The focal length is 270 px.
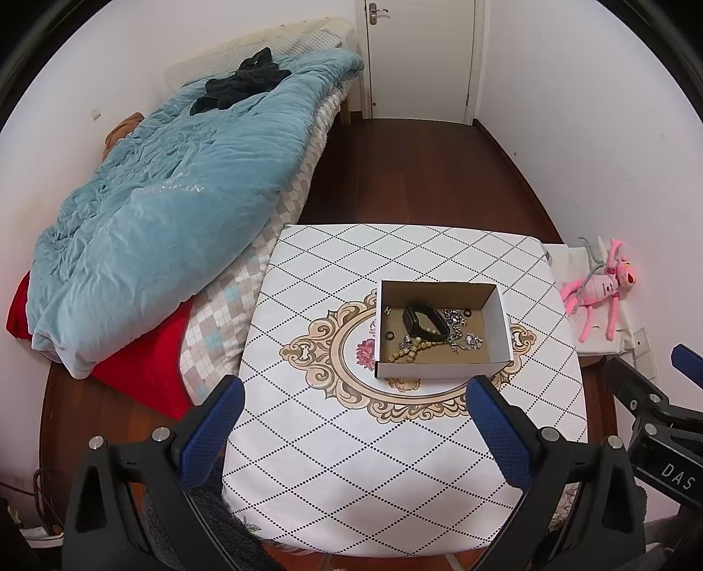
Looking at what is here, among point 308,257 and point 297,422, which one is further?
point 308,257

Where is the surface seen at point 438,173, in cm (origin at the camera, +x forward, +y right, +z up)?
(135.7, 48.1, 70.4)

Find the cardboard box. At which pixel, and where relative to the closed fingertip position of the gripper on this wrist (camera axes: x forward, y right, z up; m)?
(442, 334), offset (0.254, 0.132, -0.019)

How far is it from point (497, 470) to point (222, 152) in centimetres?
72.5

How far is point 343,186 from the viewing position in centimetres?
132.4

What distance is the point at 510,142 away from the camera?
1.282 m

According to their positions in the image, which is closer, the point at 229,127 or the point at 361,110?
the point at 229,127

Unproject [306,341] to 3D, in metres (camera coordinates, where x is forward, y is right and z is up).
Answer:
(0.400, -0.072, -0.065)

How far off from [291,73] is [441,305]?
1.412 meters

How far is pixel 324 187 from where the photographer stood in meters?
1.327

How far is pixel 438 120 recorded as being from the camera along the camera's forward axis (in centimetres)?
179.3

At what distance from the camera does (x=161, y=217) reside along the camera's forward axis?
340 millimetres

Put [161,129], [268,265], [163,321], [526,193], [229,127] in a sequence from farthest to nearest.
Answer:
[526,193]
[161,129]
[229,127]
[268,265]
[163,321]

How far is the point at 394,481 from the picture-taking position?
0.284 meters

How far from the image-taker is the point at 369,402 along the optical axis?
345mm

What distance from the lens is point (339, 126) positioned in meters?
1.772

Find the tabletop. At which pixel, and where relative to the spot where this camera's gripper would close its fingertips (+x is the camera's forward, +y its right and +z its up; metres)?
(396, 461), offset (0.168, 0.055, -0.176)

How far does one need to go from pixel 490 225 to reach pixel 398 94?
136.1cm

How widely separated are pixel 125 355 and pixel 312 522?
0.400 meters
